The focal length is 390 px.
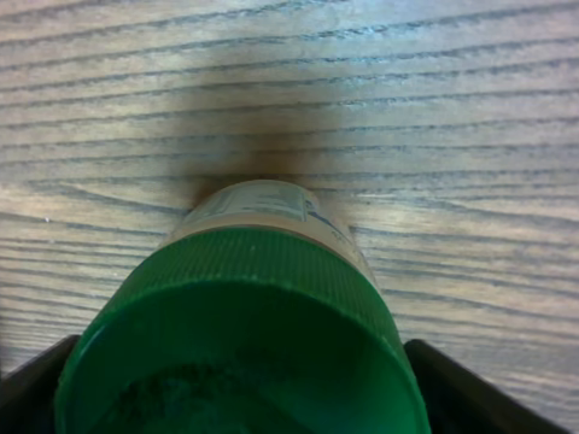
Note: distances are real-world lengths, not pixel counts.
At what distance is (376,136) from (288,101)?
0.032 meters

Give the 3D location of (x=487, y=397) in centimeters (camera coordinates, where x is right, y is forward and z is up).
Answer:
(3.3, 6.9, -3.0)

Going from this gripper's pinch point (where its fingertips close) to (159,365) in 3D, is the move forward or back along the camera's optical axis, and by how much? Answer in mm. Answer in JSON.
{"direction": "back", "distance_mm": 36}

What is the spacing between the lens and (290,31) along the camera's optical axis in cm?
12.7

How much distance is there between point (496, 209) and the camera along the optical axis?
0.142 m

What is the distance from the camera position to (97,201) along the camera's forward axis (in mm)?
142

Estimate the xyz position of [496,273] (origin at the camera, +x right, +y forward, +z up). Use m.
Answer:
(0.075, 0.148, -0.020)

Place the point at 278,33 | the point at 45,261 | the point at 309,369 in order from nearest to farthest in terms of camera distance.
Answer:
the point at 309,369 → the point at 278,33 → the point at 45,261

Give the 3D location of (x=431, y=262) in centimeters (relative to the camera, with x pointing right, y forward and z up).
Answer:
(5.1, 14.7, -1.6)

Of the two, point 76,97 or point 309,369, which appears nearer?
point 309,369

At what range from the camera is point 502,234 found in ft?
0.475

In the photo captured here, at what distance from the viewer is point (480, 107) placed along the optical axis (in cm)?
13.4

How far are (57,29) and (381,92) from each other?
0.112 metres

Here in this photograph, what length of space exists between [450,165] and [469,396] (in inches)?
3.43

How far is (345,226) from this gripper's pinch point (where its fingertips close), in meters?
0.063

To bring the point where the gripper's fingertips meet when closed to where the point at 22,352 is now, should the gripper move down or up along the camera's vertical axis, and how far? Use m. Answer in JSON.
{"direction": "down", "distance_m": 0.024}

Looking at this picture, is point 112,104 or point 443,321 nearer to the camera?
point 112,104

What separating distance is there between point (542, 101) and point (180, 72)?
11.9cm

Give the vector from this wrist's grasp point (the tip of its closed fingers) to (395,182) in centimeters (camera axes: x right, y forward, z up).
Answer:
(4.5, 4.5, 4.6)

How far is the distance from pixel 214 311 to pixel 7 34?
135 mm

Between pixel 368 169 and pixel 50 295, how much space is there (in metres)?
0.135

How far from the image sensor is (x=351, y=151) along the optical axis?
13.7 centimetres

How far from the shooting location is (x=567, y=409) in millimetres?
163

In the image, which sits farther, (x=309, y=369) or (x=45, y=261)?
(x=45, y=261)

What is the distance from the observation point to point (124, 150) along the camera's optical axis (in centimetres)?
13.7

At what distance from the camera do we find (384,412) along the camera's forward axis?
6.3 cm

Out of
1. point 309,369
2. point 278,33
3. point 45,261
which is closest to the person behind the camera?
point 309,369
